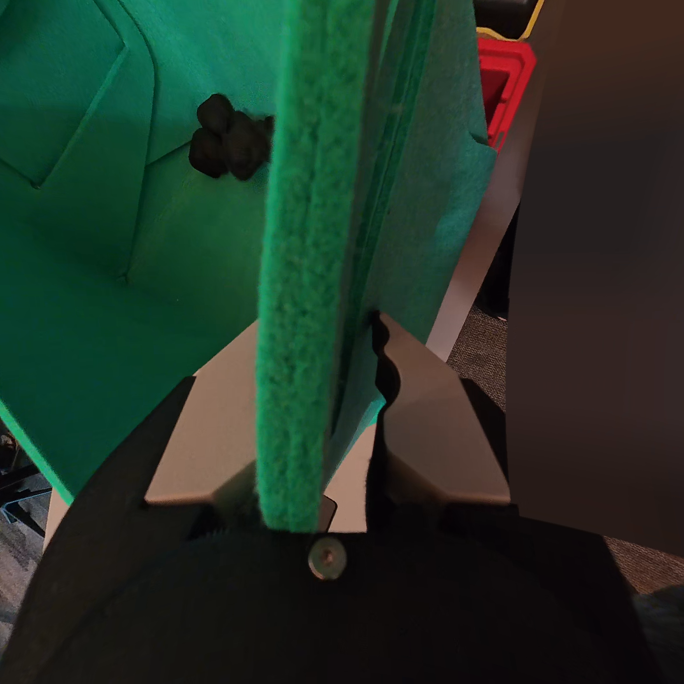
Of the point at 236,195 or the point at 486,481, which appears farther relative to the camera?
the point at 236,195

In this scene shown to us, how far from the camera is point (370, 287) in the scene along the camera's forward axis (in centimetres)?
11.9

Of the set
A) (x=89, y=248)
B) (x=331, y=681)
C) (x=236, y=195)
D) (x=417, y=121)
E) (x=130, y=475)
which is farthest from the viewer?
(x=236, y=195)

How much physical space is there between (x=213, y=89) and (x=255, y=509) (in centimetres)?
52.3

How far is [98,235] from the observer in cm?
36.1

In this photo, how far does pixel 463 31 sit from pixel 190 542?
198 millimetres

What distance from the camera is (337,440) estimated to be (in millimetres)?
132

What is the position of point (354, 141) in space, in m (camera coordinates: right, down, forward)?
(0.002, -0.032, 0.049)

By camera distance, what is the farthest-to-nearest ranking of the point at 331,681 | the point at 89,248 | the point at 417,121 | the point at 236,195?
the point at 236,195 → the point at 89,248 → the point at 417,121 → the point at 331,681

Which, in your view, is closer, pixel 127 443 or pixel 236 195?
pixel 127 443

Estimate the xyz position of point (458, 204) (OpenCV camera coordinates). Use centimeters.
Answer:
(7.8, -9.3, 21.6)

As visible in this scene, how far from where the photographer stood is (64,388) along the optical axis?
0.144 metres

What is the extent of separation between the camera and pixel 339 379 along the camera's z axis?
0.388 feet

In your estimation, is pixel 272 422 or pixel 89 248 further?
pixel 89 248

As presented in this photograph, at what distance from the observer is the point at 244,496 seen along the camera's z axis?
0.214 ft

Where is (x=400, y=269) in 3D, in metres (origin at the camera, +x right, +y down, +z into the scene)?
(0.027, -0.035, 0.152)

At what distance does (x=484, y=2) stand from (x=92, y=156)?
0.411 m

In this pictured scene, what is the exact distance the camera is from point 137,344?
236mm

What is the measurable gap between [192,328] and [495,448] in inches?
13.54

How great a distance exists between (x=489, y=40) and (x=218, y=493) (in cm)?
41.4

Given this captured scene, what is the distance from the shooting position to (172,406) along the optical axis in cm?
8.1

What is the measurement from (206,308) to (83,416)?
0.275m

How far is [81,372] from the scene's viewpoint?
0.532 feet
